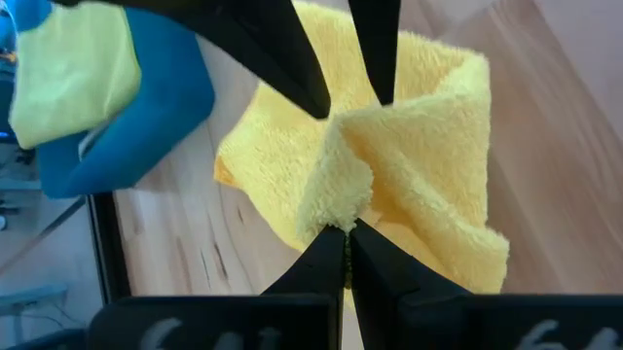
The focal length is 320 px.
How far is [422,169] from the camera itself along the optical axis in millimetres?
127

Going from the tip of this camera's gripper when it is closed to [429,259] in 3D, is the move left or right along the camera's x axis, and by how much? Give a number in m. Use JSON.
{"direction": "right", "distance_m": 0.036}

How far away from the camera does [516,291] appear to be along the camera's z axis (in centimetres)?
14.8

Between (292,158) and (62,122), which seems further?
(62,122)

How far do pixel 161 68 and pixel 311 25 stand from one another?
11.4 cm

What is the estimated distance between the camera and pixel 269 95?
8.33 inches

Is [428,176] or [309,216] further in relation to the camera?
[428,176]

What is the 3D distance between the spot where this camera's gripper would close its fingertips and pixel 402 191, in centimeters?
3.1

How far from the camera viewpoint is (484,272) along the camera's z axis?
125 mm

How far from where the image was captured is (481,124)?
0.13 metres

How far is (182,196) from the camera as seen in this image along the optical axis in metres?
0.29

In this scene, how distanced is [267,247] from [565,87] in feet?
0.64

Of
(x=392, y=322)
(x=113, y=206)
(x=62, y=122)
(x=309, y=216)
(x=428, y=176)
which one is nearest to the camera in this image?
(x=392, y=322)

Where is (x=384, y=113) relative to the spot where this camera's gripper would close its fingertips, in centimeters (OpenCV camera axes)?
(1.6, -4.3, 0.8)

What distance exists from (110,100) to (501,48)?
11.86 inches

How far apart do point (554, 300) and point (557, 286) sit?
13.8 centimetres

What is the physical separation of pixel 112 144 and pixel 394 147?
8.73 inches

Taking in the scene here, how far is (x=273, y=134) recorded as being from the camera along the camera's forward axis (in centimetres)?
20.8

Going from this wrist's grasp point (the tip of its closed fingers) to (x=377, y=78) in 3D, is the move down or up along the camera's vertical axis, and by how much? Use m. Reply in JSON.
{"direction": "up", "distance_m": 0.049}

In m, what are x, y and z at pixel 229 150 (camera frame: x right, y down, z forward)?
(-0.061, -0.020, 0.224)

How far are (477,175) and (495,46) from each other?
2.85 inches

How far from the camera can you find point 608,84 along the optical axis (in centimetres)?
13.2

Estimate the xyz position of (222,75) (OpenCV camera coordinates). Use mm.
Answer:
(-77, -86, 264)

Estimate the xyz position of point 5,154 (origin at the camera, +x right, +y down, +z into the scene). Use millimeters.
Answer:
(-2619, -206, 2647)

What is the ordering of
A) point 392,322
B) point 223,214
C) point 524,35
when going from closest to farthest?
point 392,322, point 524,35, point 223,214

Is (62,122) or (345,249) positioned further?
(62,122)

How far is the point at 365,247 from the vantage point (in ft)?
0.27
